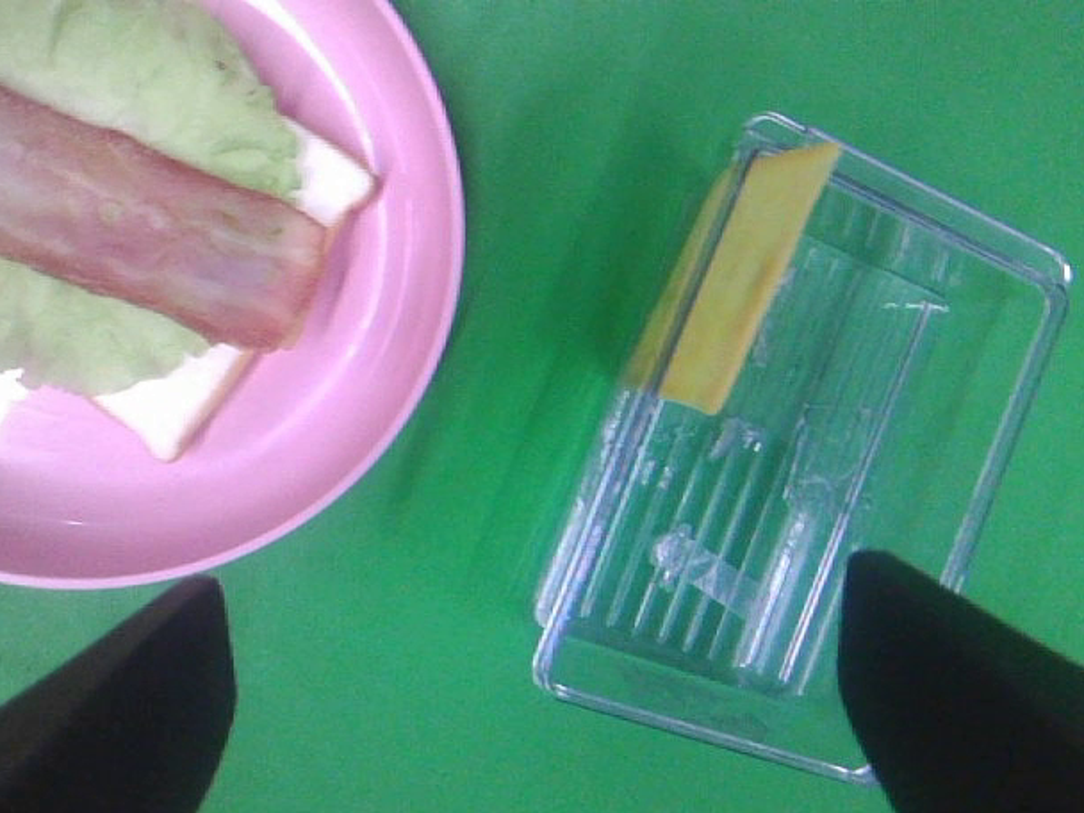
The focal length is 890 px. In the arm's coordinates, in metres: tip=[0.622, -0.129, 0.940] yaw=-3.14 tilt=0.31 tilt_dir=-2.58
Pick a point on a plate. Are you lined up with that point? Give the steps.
Plate: pixel (63, 500)
Going straight down, the gripper lands at: (366, 384)
Error right in the image ≈ -0.092 m
Error up in the image ≈ -0.034 m
Image right, in the arm's axes = (cos(yaw), sin(yaw)) = (cos(-3.14), sin(-3.14)) = (-1.000, -0.002)
Image up, in the arm's axes = (-sin(yaw), cos(yaw)) = (0.002, -1.000)
Move = error right × image right + error up × image up = -0.092 × (-1.000, -0.002) + (-0.034) × (0.002, -1.000) = (0.092, 0.034) m
Target = tip + move = (0.622, -0.129) + (0.092, 0.034) = (0.714, -0.095) m
Length of the move = √(0.092² + 0.034²) = 0.098 m
Lined up (within 0.02 m)? 0.098 ≥ 0.02, so no
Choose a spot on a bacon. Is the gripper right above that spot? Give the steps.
Bacon: pixel (57, 195)
Going straight down, the gripper lands at: (366, 384)
Error right in the image ≈ -0.085 m
Error up in the image ≈ 0.057 m
Image right, in the arm's axes = (cos(yaw), sin(yaw)) = (cos(-3.14), sin(-3.14)) = (-1.000, -0.002)
Image up, in the arm's axes = (-sin(yaw), cos(yaw)) = (0.002, -1.000)
Move = error right × image right + error up × image up = -0.085 × (-1.000, -0.002) + 0.057 × (0.002, -1.000) = (0.085, -0.057) m
Target = tip + move = (0.622, -0.129) + (0.085, -0.057) = (0.707, -0.186) m
Length of the move = √(0.085² + (-0.057)²) = 0.102 m
Lined up (within 0.02 m)? 0.102 ≥ 0.02, so no
